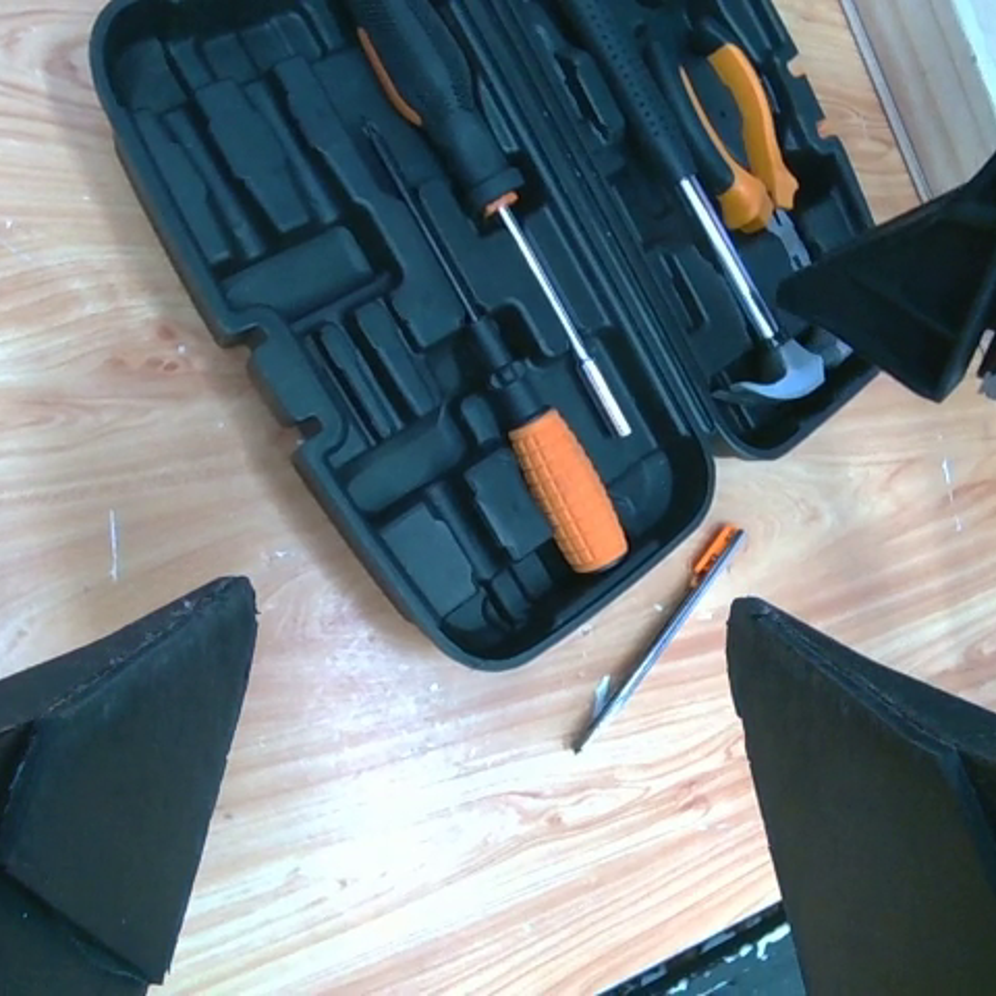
**Question:** Does the left side of the frame lie nearer to the tool case near (239,104) than the right side does?
(1) no
(2) yes
**Answer:** (2)

**Question:** If rows were numbered upward starting from the bottom edge, which of the orange-handled screwdriver near (563,478) or the thin screwdriver near (416,57) would be in a higher-numbered row?
(1) the orange-handled screwdriver
(2) the thin screwdriver
**Answer:** (2)

**Question:** Scanning sideways across the image, starting from which edge, right or left, would the tool case near (239,104) turn up sooner?
(1) right
(2) left
**Answer:** (2)

**Question:** Cutting away the image from the top down, is the orange-handled screwdriver near (563,478) gone before the thin screwdriver near (416,57)?
(1) no
(2) yes
**Answer:** (1)

